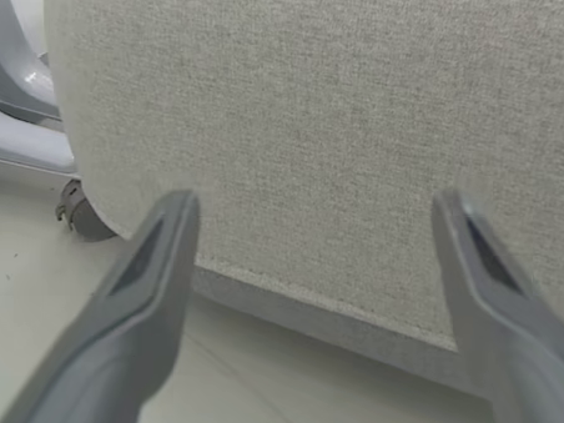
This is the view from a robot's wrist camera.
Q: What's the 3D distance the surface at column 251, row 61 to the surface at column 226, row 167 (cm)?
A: ~6 centimeters
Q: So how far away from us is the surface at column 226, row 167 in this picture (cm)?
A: ~31 centimeters
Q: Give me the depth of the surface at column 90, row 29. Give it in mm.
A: ~306 millimeters
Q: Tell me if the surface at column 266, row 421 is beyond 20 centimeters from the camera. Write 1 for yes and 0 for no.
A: 1
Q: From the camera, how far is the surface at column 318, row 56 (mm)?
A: ~247 millimeters
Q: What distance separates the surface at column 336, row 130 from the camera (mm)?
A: ~262 millimeters
